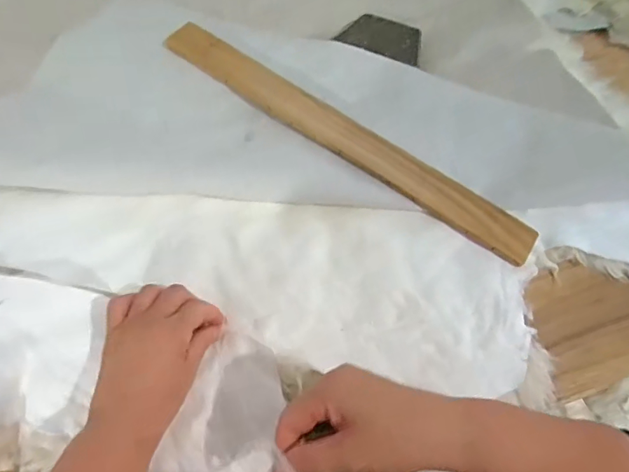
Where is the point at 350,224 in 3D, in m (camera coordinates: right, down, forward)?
(0.038, -0.013, 0.488)

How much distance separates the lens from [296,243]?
47.5 cm

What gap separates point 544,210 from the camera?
1.683 feet

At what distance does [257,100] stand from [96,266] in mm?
256

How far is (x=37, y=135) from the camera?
1.633ft

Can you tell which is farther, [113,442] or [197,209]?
[197,209]

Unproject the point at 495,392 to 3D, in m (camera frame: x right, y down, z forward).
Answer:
(0.168, 0.145, 0.420)

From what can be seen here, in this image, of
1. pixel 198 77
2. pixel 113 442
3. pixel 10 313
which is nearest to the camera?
pixel 113 442

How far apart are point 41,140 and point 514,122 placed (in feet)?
1.786

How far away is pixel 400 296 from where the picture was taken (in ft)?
1.492

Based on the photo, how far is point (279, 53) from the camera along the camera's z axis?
0.594 metres

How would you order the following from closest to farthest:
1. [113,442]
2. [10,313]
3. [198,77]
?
[113,442], [10,313], [198,77]

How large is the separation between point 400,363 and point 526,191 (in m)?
0.253

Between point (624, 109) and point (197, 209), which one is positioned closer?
point (197, 209)

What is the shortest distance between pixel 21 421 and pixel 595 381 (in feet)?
1.755

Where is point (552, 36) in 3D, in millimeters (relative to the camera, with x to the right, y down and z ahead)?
(324, -271, 616)

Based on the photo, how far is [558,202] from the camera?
0.513m

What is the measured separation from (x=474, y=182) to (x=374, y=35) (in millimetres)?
241

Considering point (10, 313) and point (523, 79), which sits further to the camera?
point (523, 79)

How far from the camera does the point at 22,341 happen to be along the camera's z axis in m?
0.413

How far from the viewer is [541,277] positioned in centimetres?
49.1

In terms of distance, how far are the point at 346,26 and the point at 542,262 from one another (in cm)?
38.8

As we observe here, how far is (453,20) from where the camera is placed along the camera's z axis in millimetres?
614
